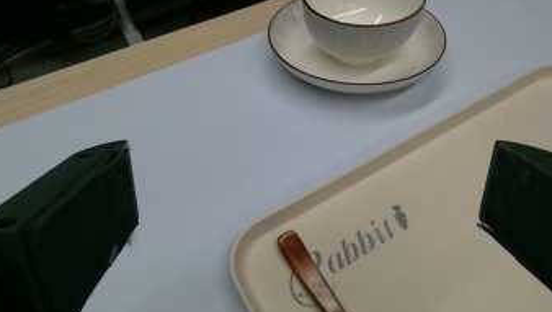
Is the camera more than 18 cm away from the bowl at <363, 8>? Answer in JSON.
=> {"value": true}
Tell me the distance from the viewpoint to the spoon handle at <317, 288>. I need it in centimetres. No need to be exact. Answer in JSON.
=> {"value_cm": 23}
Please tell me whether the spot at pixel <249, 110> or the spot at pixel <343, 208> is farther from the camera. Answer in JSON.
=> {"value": "spot at pixel <249, 110>"}
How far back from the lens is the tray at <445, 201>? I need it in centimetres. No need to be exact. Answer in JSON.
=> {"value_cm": 26}
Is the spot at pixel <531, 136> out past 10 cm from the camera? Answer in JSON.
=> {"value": true}
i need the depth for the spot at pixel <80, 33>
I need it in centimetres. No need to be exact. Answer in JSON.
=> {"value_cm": 169}
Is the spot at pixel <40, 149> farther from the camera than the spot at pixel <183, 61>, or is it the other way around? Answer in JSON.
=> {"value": "spot at pixel <183, 61>"}
